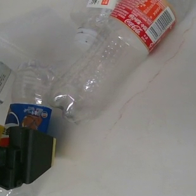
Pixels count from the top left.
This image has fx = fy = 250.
is the red-labelled bottle at pixel [120, 50] closer than 600 millimeters to the camera
A) No B) Yes
B
is the surface at [105, 61] closer than 100 millimeters to the camera
A) No B) Yes
A
is the surface at [173, 160] closer than 100 millimeters to the camera
A) Yes B) No
B
is the surface at [148, 93] closer than 200 millimeters to the camera
A) No B) Yes
A
is the surface at [149, 147] closer than 200 millimeters to the camera
A) No B) Yes
A
is the surface at [77, 129] closer than 790 millimeters to the camera
A) Yes B) No
A
Range to the surface at [149, 86]?
A) 281 millimeters B) 1975 millimeters C) 1031 millimeters D) 538 millimeters
A
From the red-labelled bottle at pixel [120, 50], how far is the surface at [105, 61]?
20 millimeters.
